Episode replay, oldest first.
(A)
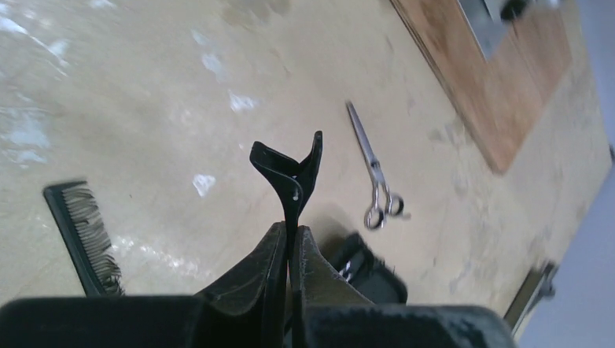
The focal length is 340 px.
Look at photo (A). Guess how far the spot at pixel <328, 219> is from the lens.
0.341 meters.
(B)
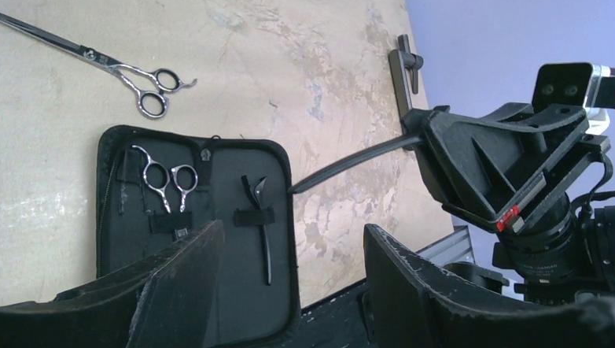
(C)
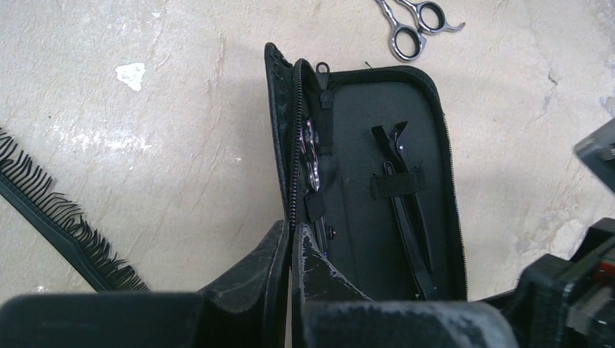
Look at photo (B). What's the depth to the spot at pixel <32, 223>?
0.251 meters.
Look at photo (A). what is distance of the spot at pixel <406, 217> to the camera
0.405 meters.
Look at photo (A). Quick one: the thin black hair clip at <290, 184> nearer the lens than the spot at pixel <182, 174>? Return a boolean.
True
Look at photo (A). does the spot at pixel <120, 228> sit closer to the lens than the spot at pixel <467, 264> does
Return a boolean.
True
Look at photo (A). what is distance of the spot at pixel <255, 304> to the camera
0.065 meters.
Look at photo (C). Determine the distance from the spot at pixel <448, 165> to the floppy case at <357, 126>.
0.079 meters.
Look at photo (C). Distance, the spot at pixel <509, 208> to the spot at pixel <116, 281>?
0.299 meters.
